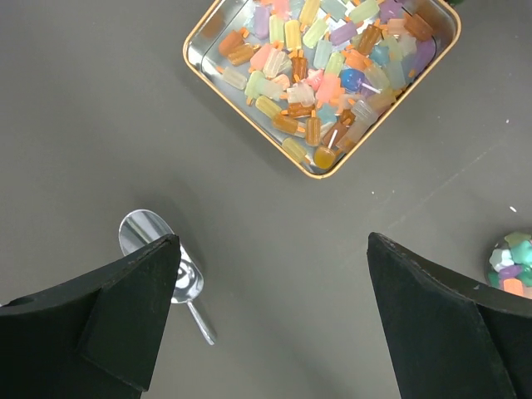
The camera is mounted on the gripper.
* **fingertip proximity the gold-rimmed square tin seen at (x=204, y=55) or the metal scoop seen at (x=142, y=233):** metal scoop
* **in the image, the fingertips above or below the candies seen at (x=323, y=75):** below
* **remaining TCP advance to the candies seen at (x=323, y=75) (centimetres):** 23
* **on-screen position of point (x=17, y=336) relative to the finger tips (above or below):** below
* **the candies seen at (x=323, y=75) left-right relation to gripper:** right
